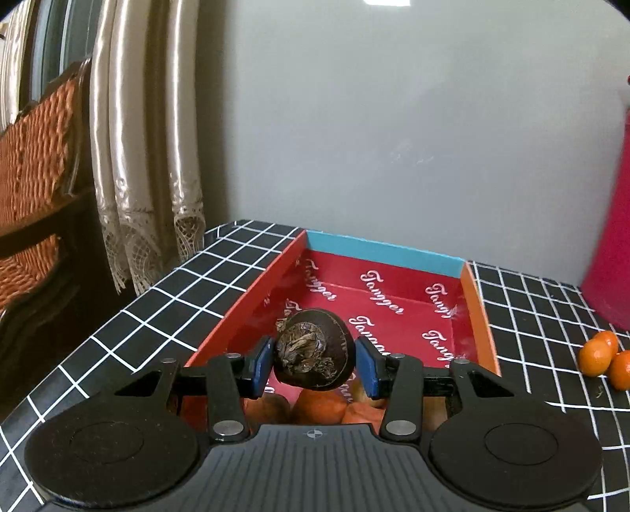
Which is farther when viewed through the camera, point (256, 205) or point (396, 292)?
point (256, 205)

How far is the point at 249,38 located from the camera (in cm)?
37.6

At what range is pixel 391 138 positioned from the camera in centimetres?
39.0

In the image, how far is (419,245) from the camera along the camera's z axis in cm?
44.7

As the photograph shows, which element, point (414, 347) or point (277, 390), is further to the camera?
point (414, 347)

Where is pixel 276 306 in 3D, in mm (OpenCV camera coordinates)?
(-32, 29, 251)

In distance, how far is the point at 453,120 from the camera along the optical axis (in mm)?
342

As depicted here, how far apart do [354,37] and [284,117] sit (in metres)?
0.18

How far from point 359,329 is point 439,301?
0.10m

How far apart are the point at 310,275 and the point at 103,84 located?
18.39 inches

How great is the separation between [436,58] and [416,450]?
0.45 meters

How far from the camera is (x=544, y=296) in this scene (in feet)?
1.02

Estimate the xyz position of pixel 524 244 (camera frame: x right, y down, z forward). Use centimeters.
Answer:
(33.3, -4.4, 37.5)

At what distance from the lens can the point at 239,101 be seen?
1.446ft

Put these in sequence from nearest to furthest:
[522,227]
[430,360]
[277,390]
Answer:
[277,390]
[430,360]
[522,227]

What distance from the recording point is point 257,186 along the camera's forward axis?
1.666 ft

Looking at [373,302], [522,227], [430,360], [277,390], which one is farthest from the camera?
[522,227]

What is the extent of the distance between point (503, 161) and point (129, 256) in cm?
62.8

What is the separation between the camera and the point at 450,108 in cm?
33.6

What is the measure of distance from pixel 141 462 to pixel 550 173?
0.51 m

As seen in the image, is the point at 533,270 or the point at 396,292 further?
the point at 533,270

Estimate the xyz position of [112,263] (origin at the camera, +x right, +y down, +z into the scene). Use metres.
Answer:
(-0.384, -0.017, 0.464)

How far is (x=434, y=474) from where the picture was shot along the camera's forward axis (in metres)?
0.04
